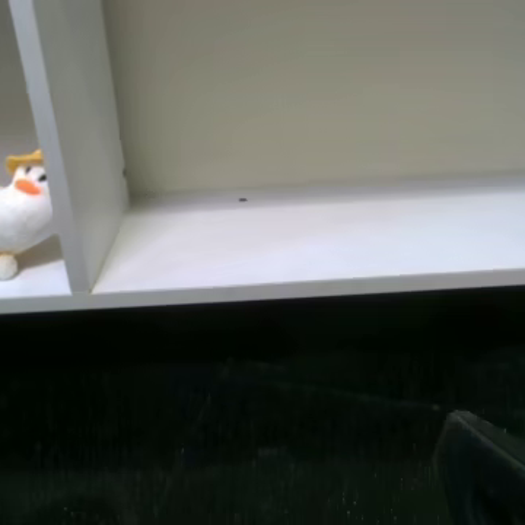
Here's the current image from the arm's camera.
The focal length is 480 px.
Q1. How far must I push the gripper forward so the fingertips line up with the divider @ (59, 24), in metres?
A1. Approx. 0.251 metres

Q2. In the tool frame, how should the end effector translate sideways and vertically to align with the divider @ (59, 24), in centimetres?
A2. 9.7 centimetres left, 6.7 centimetres up

